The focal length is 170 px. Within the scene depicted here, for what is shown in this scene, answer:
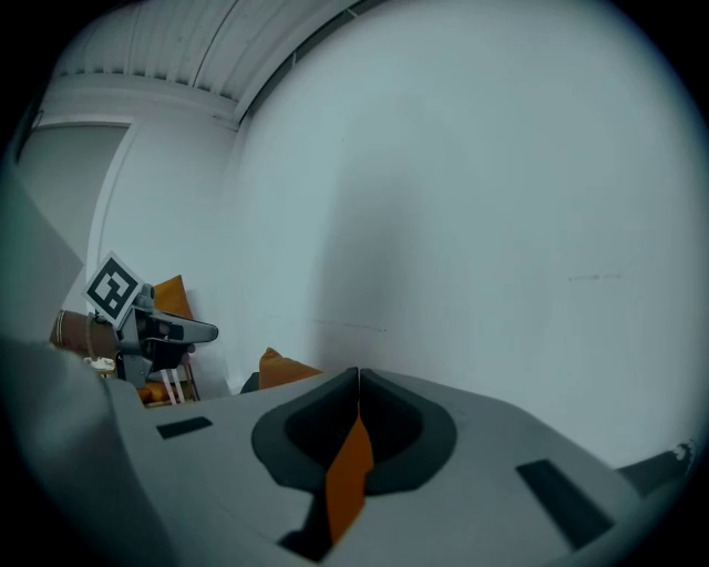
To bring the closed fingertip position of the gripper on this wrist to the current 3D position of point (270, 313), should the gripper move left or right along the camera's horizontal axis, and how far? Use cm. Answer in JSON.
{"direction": "left", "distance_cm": 31.3}

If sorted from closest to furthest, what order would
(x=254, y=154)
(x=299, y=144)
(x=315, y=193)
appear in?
(x=315, y=193)
(x=299, y=144)
(x=254, y=154)

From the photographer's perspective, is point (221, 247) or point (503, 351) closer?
point (503, 351)

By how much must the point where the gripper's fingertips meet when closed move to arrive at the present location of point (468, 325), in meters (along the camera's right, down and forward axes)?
(0.175, 0.009, 0.118)

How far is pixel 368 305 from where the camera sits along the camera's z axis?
0.327 meters

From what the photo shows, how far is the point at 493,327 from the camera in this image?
203 mm

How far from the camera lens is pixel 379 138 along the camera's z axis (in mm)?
303

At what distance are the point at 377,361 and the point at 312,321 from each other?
0.658ft

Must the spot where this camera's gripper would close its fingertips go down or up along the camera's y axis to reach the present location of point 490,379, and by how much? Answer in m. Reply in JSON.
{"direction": "down", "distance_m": 0.097}

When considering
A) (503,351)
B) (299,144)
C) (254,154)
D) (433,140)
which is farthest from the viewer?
(254,154)

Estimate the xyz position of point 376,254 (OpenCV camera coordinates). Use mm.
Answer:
(36, -56, 313)

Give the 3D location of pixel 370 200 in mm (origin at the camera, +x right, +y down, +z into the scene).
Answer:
(27, -167, 319)

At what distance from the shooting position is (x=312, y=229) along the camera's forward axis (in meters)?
0.425

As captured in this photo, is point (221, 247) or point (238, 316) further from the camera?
point (221, 247)

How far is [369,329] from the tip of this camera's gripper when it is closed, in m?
0.227

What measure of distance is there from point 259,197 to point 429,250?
792 mm

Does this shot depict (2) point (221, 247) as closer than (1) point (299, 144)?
No

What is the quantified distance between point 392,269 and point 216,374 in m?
1.474

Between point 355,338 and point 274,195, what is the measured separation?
0.614 m

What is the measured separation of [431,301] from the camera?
0.257m

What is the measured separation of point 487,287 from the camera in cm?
20.7

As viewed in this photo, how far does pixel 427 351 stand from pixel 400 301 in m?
0.097

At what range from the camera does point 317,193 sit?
16.53 inches

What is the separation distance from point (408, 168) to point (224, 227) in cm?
140.3

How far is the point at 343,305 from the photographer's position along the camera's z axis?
365 millimetres

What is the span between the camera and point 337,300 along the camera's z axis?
376 mm

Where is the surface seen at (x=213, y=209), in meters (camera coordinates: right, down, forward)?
(-1.130, -0.583, 1.026)
